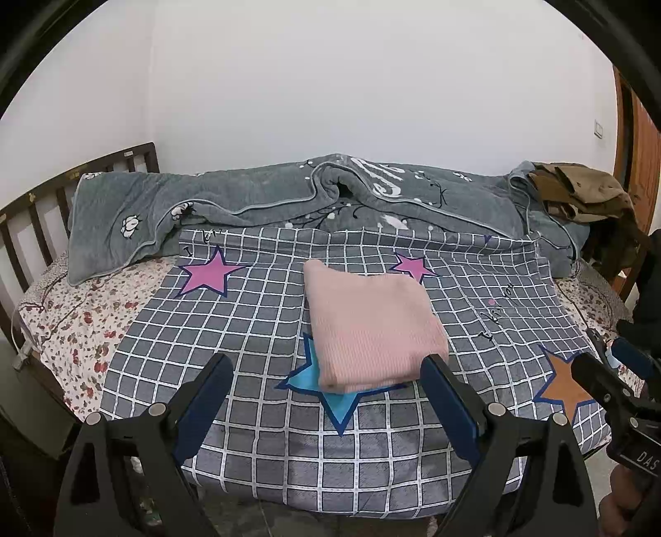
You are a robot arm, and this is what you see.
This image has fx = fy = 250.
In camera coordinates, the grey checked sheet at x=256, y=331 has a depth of 407 mm.
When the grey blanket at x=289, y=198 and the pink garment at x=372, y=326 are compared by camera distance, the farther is the grey blanket.
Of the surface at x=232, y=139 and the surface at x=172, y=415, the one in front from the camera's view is the surface at x=172, y=415.
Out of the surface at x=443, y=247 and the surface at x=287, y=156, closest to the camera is the surface at x=443, y=247.
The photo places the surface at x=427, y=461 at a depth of 246 mm.
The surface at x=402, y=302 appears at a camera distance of 401 mm.
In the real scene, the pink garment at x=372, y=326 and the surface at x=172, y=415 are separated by 307 mm, point to point.
